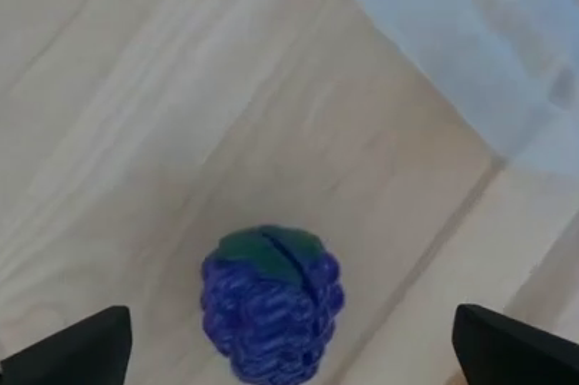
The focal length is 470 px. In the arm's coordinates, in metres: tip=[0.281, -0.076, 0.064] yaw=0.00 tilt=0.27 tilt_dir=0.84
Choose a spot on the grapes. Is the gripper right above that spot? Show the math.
Grapes: at (270, 305)
Where the gripper would land: (267, 295)
Gap right in the image ≈ 0.000 m
Gap up in the image ≈ -0.003 m
Image right, in the arm's axes = (cos(yaw), sin(yaw)) = (cos(0.00), sin(0.00)) = (1.000, 0.000)
Image up, in the arm's axes = (-sin(yaw), cos(yaw)) = (0.000, 1.000)
Move = gap right × image right + gap up × image up = 0.000 × (1.000, 0.000) + (-0.003) × (0.000, 1.000) = (0.000, -0.003) m
New position = tip + move = (0.281, -0.076) + (0.000, -0.003) = (0.281, -0.079) m
Distance to move = √(0.000² + (-0.003)²) = 0.003 m
Lined up (within 0.02 m)? 0.003 < 0.02, so yes
